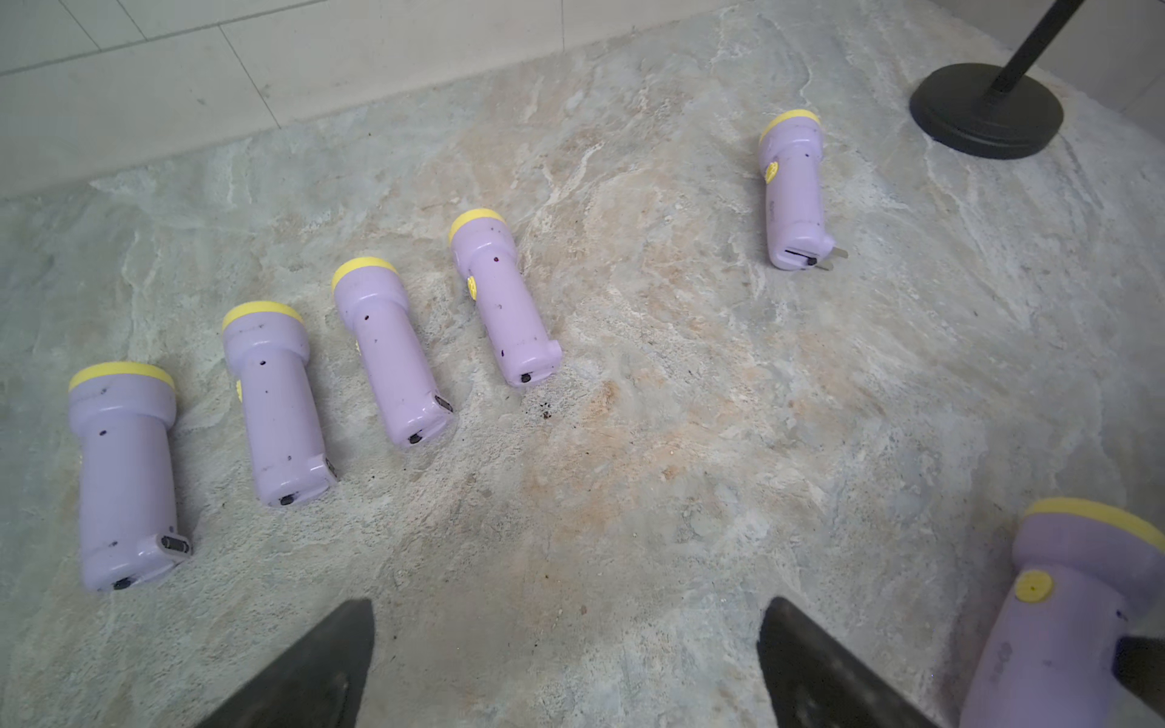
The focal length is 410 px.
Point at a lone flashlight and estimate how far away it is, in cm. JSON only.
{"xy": [793, 190], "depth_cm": 29.4}
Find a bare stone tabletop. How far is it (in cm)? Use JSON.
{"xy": [630, 472], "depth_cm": 24.2}
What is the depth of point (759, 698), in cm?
19.3
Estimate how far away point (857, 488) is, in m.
0.234
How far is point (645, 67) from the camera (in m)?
0.432
